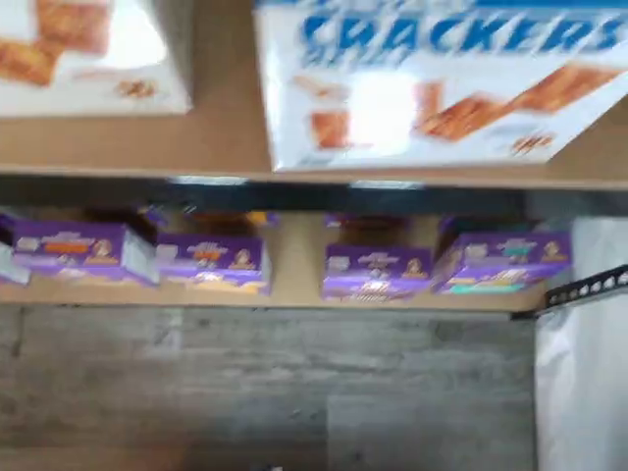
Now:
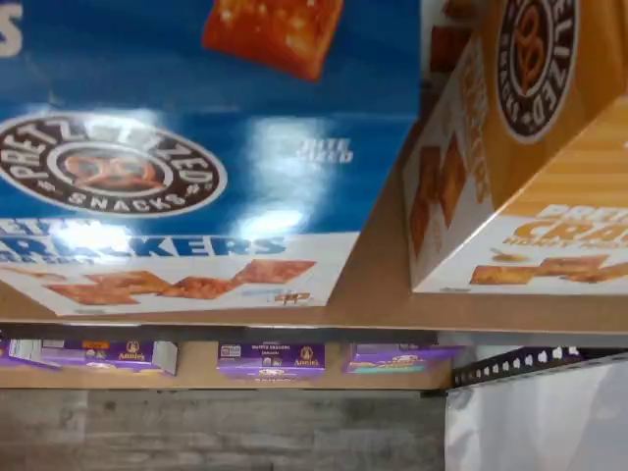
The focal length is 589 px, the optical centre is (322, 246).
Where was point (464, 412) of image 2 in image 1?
[559, 333]
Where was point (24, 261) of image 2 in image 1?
[328, 64]
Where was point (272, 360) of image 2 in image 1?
[380, 272]
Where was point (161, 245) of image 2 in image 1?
[497, 30]
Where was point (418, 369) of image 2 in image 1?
[514, 289]
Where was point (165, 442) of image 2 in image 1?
[257, 358]
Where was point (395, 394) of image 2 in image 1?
[484, 317]
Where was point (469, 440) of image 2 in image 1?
[564, 360]
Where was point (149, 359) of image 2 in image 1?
[259, 269]
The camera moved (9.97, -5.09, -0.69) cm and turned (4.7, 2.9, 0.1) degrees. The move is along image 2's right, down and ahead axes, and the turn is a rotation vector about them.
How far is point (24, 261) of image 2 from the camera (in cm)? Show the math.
In image 1: (328, 64)
Lens distortion: small
Without the rotation = (328, 64) rotated by (-4.7, -2.9, -0.1) degrees = (298, 116)
Parallax in x = 298 - 24 = 274 px
Pixels from centre = 298 - 322 = -24 px
Depth = (focal length * move right - pixels from centre * move ahead) / parallax = (589 * 9.97 - (-24) * (-0.69)) / 274 = (5872.33 - 16.56) / 274 = 5855.77 / 274 = 21.4 cm
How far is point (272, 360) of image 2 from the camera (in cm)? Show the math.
In image 1: (380, 272)
Lens distortion: small
Without the rotation = (380, 272) rotated by (-4.7, -2.9, -0.1) degrees = (350, 320)
Parallax in x = 350 - 272 = 78 px
Pixels from centre = 350 - 322 = 28 px
Depth = (focal length * move right - pixels from centre * move ahead) / parallax = (589 * 9.97 - 28 * (-0.69)) / 78 = (5872.33 - (-19.32)) / 78 = 5891.65 / 78 = 75.5 cm
